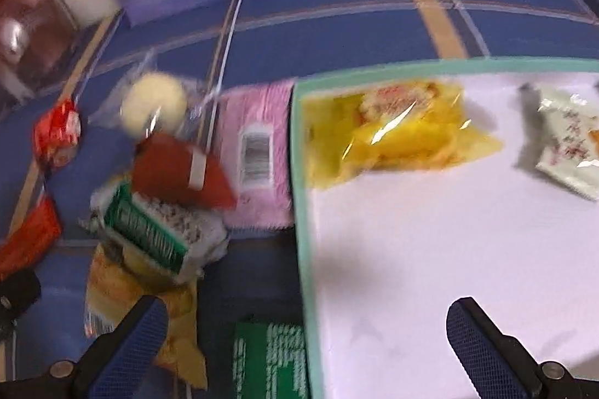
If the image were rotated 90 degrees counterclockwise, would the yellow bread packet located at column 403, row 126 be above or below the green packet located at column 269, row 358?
Above
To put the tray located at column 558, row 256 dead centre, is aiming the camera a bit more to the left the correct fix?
No
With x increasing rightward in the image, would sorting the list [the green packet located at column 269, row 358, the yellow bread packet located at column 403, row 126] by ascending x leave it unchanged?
Yes
